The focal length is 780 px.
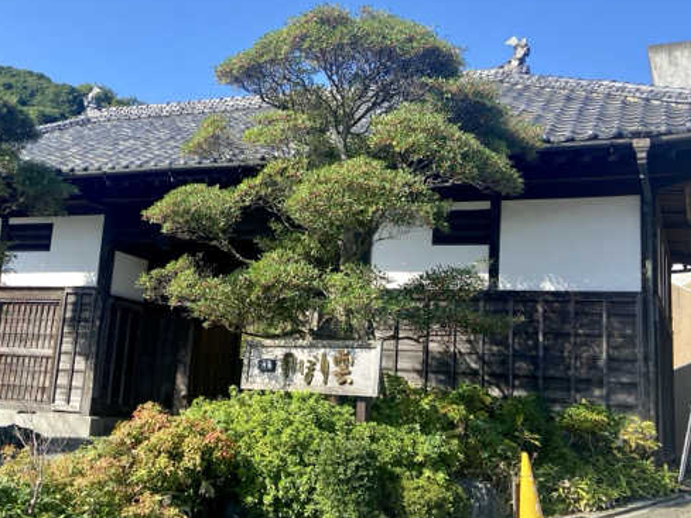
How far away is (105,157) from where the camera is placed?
44.1 ft

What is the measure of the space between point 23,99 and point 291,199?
34442 millimetres

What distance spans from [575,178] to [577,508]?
4.28 m

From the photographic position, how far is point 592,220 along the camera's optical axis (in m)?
10.5

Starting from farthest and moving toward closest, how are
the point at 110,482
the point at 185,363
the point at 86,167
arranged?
1. the point at 185,363
2. the point at 86,167
3. the point at 110,482

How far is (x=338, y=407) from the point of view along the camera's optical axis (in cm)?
774

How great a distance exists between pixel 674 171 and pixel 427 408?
4.82m

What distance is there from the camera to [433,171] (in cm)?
822

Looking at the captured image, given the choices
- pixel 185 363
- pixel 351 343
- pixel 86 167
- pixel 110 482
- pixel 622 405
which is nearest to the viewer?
pixel 110 482

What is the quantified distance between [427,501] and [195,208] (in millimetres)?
3817

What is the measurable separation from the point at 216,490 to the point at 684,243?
12228 millimetres

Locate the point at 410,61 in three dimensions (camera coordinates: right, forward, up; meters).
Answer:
(0.70, 8.55, 2.15)

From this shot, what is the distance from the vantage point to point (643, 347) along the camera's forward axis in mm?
9948

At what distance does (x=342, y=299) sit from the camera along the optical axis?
291 inches

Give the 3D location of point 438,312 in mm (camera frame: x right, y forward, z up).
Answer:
(939, 8108, -545)

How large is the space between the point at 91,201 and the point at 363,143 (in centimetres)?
598

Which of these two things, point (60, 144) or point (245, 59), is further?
point (60, 144)

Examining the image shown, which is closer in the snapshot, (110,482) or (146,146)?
(110,482)

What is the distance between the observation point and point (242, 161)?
10.5 m

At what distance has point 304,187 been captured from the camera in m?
7.64

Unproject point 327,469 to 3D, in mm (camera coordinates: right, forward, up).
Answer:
(-156, 6406, -1710)

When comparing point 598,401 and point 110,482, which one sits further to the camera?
point 598,401

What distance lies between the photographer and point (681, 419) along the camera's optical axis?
20.7 meters
